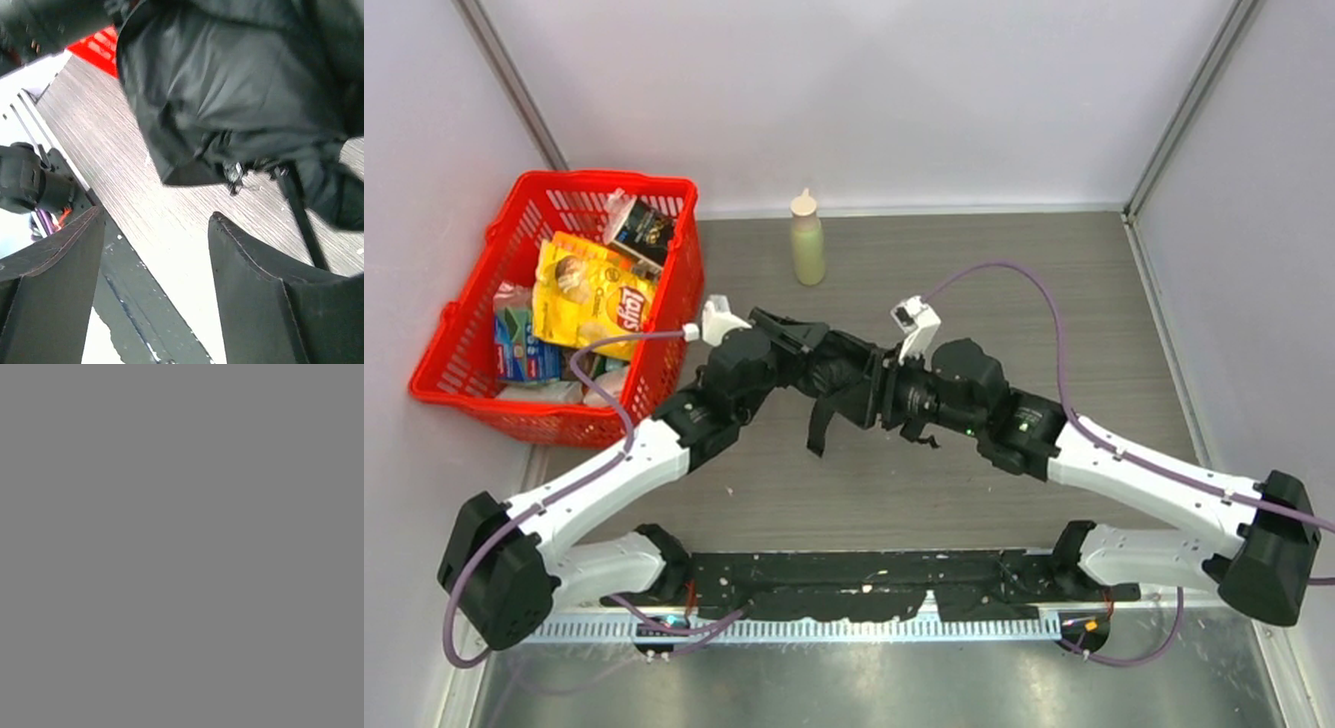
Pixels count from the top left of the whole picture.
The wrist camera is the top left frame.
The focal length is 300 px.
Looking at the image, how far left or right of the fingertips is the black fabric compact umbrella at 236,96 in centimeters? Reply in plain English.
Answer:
For the black fabric compact umbrella at 236,96: 3.0 cm right.
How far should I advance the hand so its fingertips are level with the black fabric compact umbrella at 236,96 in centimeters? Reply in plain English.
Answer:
It's 1.1 cm.
